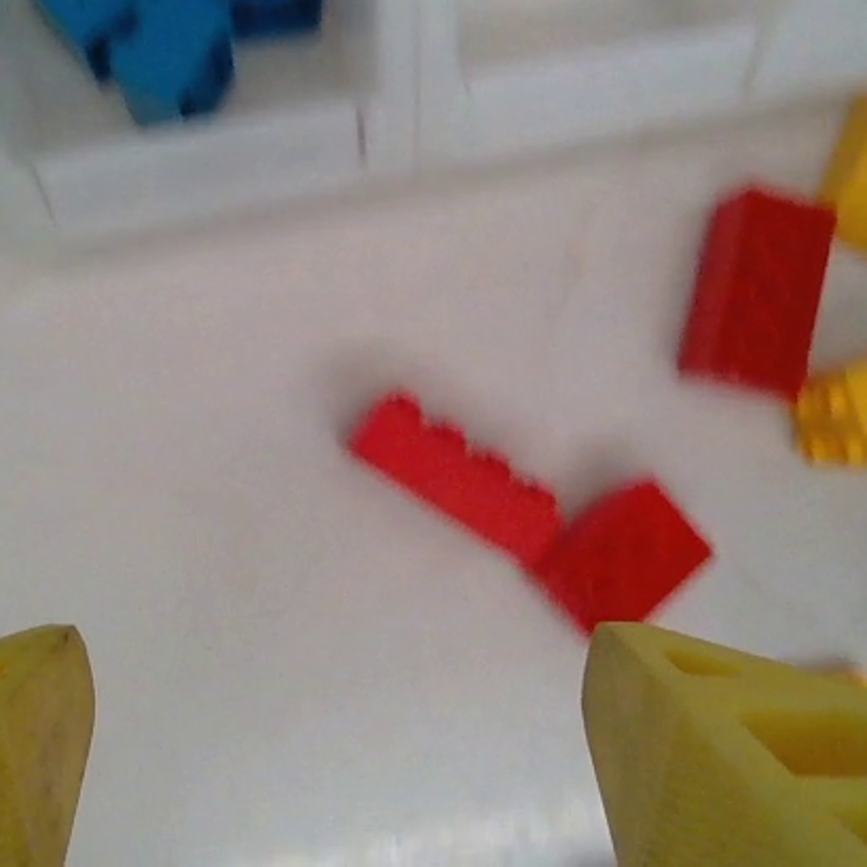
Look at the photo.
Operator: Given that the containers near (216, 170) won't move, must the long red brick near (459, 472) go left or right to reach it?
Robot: Left
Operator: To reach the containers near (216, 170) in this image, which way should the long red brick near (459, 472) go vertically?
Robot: Up
